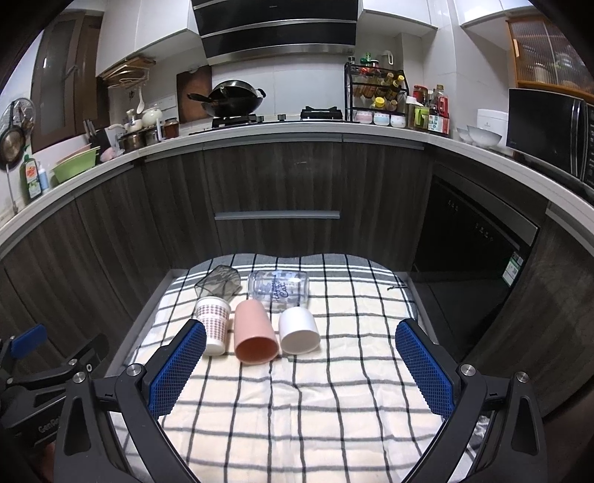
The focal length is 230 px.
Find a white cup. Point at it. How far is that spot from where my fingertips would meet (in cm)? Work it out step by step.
Where the fingertips would meet: pixel (302, 319), depth ≈ 12.9 cm
White cup: pixel (299, 330), depth ≈ 34.5 cm
Ahead = object depth - fingertip depth = 34.5 - 12.9 = 21.6 cm
Right of the fingertips ≈ -0.4 cm
Down from the fingertips ≈ 8.0 cm
Straight-line distance = √(ahead² + right² + down²) = √(21.6² + (-0.4)² + 8.0²) = 23.0 cm
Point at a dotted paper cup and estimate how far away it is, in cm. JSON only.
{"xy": [213, 325], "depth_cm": 36.5}
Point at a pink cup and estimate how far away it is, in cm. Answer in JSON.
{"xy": [254, 336], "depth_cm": 32.8}
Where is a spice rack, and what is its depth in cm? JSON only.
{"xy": [375, 97], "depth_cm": 103.3}
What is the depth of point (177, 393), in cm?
7.3
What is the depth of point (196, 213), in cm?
102.6
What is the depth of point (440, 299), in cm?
79.4
